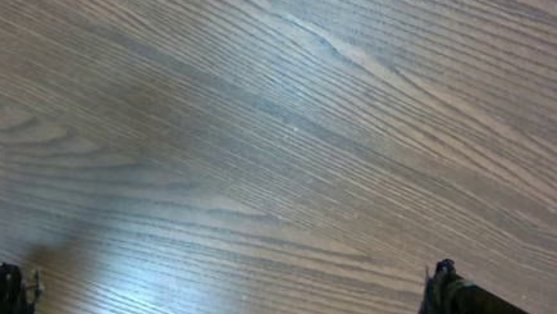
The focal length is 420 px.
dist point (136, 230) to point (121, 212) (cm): 2.1
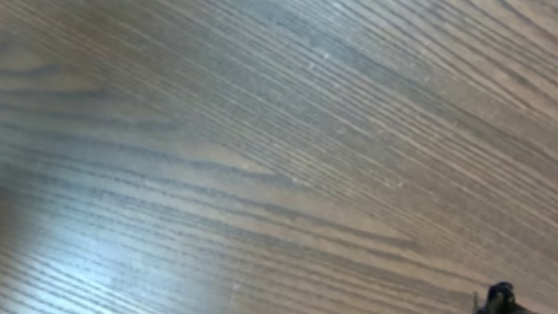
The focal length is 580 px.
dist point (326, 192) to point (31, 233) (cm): 19.1
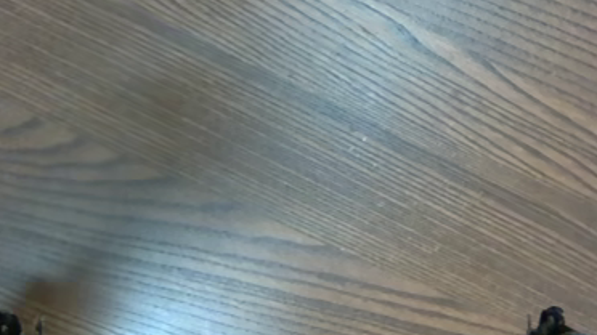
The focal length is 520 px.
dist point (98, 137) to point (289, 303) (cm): 17.7
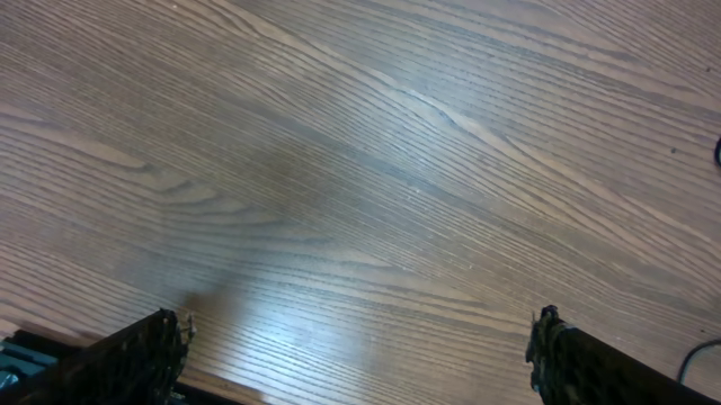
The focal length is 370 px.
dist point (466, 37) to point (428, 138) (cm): 9.8
